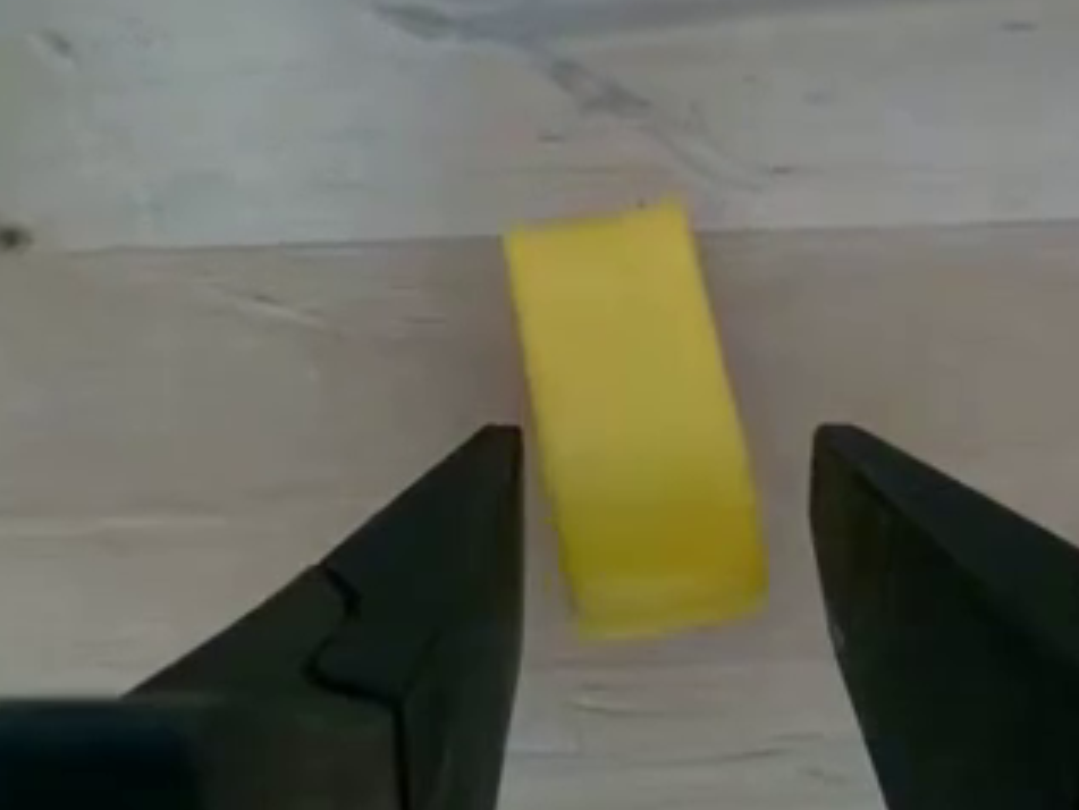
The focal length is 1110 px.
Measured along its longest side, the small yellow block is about 37 millimetres.
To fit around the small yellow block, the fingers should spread 18 millimetres.
